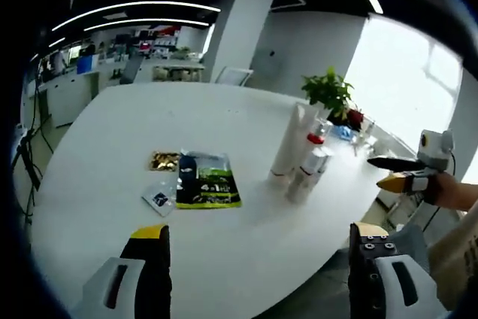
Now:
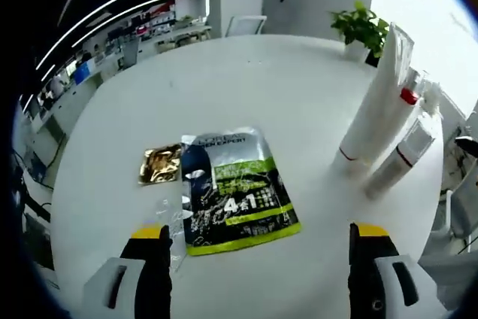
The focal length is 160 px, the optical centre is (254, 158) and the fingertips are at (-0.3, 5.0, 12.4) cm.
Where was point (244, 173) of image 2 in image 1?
[214, 174]
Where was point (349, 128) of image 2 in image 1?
[276, 156]
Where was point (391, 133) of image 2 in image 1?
[302, 161]
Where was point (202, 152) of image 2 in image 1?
[192, 160]
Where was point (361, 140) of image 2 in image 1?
[282, 163]
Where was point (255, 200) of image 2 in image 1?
[218, 187]
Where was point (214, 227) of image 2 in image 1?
[194, 196]
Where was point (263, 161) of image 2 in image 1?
[226, 171]
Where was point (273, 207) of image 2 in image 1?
[227, 192]
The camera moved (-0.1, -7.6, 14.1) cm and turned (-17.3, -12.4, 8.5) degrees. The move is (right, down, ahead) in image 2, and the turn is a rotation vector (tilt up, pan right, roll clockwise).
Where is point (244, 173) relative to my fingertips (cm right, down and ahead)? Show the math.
Same point in image 1: (214, 174)
Lens distortion: small
Corrected for the turn = (214, 174) rotated by (17.3, 12.4, -8.5) degrees = (248, 129)
Parallax in y = 129 − 173 = -44 px
Pixels from centre = 129 − 158 = -29 px
Depth = (focal length × move down − pixels from centre × move ahead) / parallax = (160 × (-7.6) − (-29) × 14.1) / (-44) = (-1216 − (-408.9)) / (-44) = -807.1 / (-44) = 18.3 cm
Right of the camera = (x − centre x) × depth / focal length = (244 − 254) × 18.3 / 160 = -1.1 cm
Down from the camera = (y − centre y) × depth / focal length = (173 − 158) × 18.3 / 160 = 1.7 cm
From the fingertips = (right, down, depth) − fingertips = (-1.1, 1.7, 18.3) − (-0.3, 5.0, 12.4) = (-0.8, -3.3, 5.9) cm
Between the fingers? no
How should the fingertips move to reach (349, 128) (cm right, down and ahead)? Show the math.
Same point in image 1: (276, 156)
Lens distortion: too large to triangulate
Depth by eye ≈ 15.1 cm
Right of the camera ≈ 10.4 cm
Down from the camera ≈ -3.3 cm
From the fingertips = (right, down, depth) − fingertips = (10.4, -3.3, 15.1) − (-0.3, 5.0, 12.4) = (10.7, -8.3, 2.7) cm
Between the fingers? no
